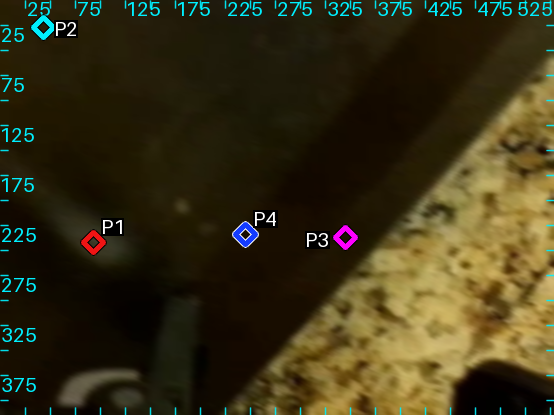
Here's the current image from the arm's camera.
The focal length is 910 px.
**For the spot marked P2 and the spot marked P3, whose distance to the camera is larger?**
the spot marked P3

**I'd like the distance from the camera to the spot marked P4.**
160 millimetres

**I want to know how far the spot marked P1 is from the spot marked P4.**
27 millimetres

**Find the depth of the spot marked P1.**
155 millimetres

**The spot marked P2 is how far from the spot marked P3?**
62 millimetres

